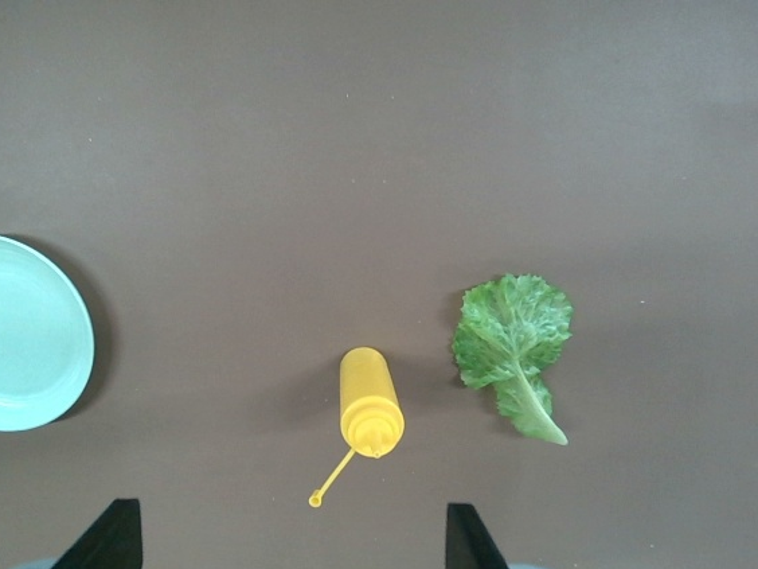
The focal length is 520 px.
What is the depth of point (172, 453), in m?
0.554
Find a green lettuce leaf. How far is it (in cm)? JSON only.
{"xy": [512, 332], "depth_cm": 49.4}
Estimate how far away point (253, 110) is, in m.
0.464
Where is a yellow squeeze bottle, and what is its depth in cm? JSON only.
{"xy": [372, 420], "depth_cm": 38.1}
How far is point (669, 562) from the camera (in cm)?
57.9
